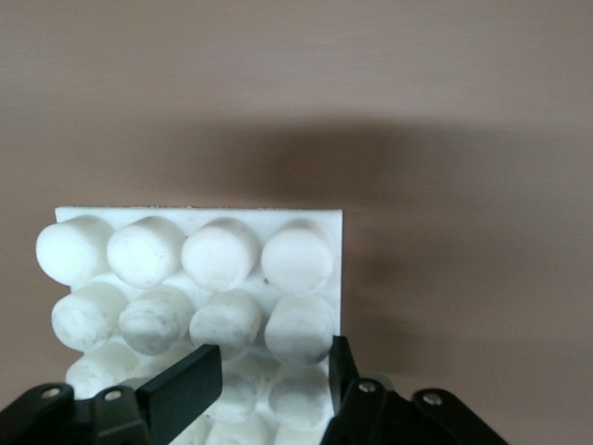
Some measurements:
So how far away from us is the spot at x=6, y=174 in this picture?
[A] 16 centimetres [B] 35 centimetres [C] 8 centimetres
A
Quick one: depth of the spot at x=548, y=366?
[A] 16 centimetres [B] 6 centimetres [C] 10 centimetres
A
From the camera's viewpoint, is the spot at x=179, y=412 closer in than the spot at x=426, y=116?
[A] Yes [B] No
A
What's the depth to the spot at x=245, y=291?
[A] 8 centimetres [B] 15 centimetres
B
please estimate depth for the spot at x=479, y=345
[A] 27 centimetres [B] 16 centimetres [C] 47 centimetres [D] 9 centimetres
B
